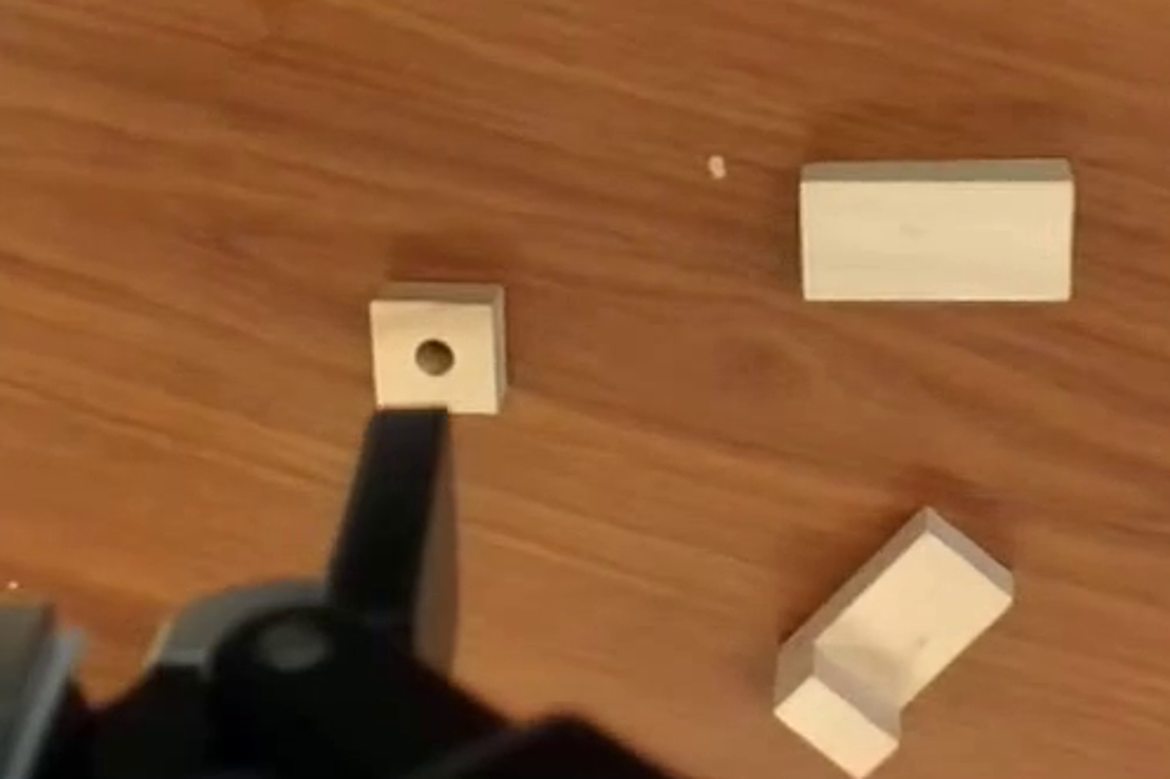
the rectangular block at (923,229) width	0.031 m
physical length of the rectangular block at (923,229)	0.058 m
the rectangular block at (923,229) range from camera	0.377 m
